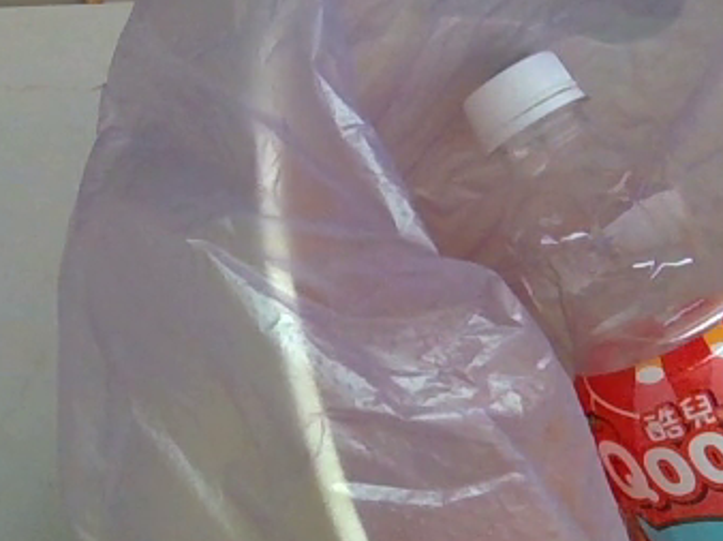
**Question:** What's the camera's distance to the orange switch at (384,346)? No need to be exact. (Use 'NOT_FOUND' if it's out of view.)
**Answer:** NOT_FOUND

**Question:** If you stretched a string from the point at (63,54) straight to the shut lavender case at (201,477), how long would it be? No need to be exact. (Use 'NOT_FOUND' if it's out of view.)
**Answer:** NOT_FOUND

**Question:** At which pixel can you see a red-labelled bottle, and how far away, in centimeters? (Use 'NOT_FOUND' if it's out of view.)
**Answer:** (700,437), 22 centimetres

